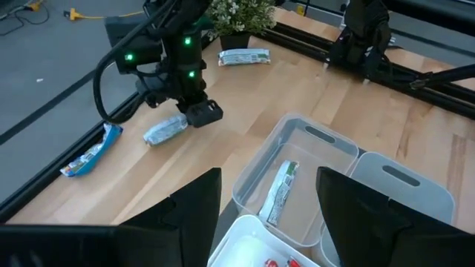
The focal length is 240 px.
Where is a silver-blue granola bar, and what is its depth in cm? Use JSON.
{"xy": [165, 130], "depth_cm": 49.1}
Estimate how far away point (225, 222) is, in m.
0.41
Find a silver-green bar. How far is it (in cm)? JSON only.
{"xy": [280, 194], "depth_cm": 39.9}
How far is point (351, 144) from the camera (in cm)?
49.4
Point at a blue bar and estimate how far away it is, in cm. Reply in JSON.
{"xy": [89, 152], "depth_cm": 45.2}
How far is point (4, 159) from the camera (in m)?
1.38
